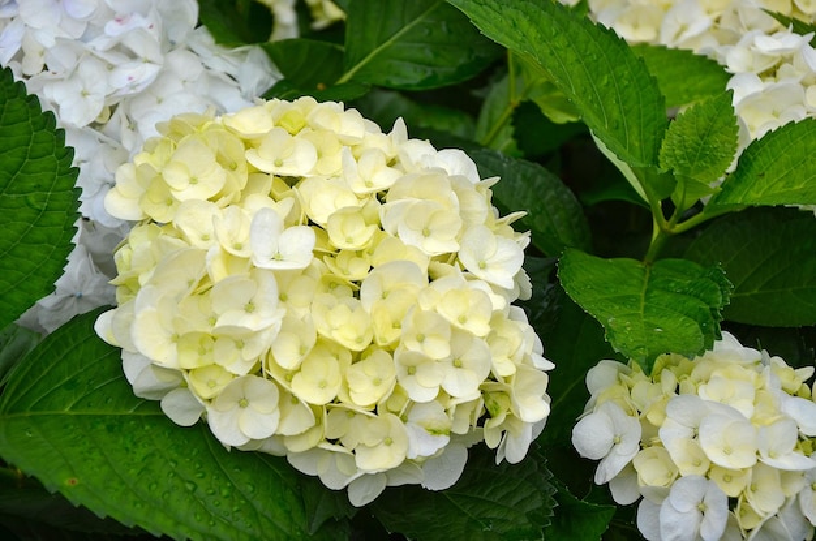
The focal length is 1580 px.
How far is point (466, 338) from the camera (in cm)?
52.2
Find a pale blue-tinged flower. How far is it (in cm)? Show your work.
Position in the image: (608, 439)
Opposite edges: (608, 402), (608, 481)
Size in the image = 481 - 402 = 79 px
Real size ≈ 2.8 cm
Distance from the camera = focal length × real size / size in the image = 1580 × 2.8 / 79 = 56.0 cm
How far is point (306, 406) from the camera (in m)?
0.51
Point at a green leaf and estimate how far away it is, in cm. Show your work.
Position in the image: (648, 303)
Opposite edges: (558, 277), (718, 321)
Size in the image = √((718 - 558)² + (321 - 277)²) = 166 px
Real size ≈ 6.1 cm
Distance from the camera = focal length × real size / size in the image = 1580 × 6.1 / 166 = 58.1 cm
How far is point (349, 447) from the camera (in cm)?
51.6
